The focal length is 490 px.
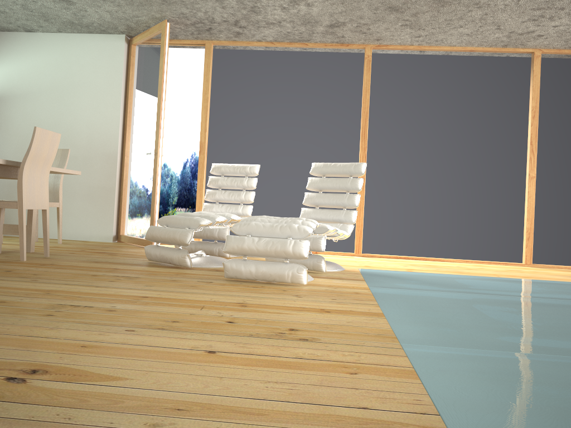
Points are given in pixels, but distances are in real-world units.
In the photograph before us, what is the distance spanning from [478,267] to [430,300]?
2446 millimetres

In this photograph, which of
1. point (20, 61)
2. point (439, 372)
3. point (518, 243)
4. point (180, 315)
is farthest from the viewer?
point (20, 61)

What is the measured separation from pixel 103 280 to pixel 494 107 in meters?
4.58

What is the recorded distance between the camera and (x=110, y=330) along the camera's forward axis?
187 centimetres

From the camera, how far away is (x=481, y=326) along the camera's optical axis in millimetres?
2276

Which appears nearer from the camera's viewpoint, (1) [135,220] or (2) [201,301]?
(2) [201,301]

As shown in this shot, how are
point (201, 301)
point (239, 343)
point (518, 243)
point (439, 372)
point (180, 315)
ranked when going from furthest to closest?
point (518, 243) → point (201, 301) → point (180, 315) → point (239, 343) → point (439, 372)

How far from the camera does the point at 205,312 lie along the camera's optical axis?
2.26 metres

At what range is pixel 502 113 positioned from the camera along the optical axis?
18.3ft

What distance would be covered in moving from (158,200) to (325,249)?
1.95 m

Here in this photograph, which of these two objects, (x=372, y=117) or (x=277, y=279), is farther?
(x=372, y=117)

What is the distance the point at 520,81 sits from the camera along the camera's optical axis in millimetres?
5577

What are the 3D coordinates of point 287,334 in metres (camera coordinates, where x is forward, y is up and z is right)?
(1.95, -0.53, 0.01)

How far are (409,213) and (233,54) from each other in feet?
9.11

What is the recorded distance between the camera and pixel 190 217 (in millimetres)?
3906

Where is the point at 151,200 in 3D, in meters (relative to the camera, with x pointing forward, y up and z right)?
(5.27, -0.01, -1.43)

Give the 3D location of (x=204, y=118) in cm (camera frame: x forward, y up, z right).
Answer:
(585, 96, -96)

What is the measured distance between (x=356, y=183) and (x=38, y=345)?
3284 millimetres

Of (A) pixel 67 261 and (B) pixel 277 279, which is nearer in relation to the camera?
(B) pixel 277 279

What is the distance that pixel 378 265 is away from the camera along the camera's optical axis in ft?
15.7

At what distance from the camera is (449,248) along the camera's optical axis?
5.60 meters

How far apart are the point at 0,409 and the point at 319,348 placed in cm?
101

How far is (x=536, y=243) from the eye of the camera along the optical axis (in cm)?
552
